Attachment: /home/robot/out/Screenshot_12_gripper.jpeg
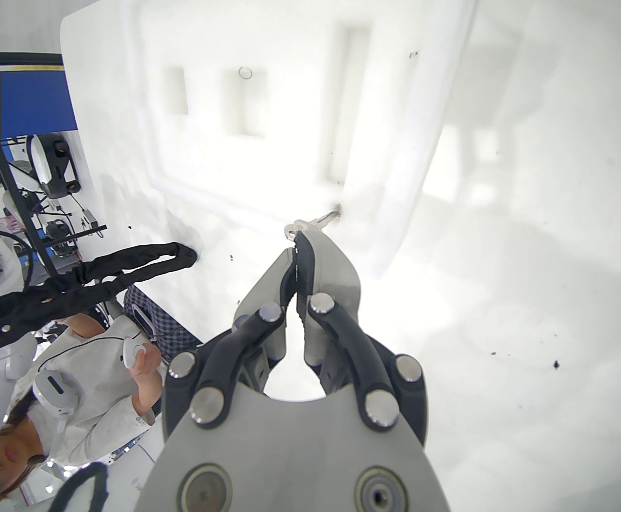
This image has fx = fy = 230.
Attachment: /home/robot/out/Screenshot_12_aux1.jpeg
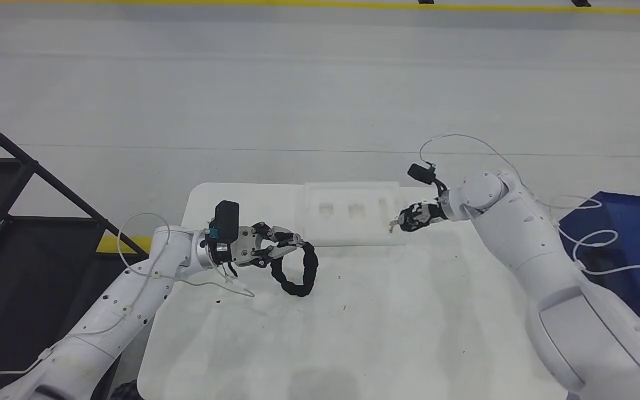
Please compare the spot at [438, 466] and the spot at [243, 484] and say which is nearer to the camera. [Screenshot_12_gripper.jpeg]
spot at [243, 484]

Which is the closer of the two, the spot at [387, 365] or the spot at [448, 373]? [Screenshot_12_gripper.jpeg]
spot at [387, 365]

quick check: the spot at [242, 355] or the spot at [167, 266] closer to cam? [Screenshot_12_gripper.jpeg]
spot at [242, 355]

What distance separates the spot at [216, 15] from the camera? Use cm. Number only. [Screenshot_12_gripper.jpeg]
16.0

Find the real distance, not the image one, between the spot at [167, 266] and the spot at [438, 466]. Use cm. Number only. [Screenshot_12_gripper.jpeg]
45.7

